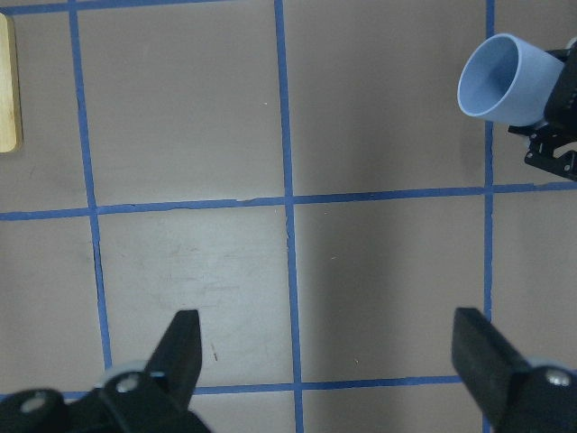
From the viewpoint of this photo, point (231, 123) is 0.497 meters away.
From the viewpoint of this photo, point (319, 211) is 0.507 meters away.
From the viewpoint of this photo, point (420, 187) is 0.503 meters away.
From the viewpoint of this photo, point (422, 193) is 0.504 meters away.
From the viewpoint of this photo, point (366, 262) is 0.514 meters away.
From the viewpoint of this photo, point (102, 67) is 0.491 meters away.
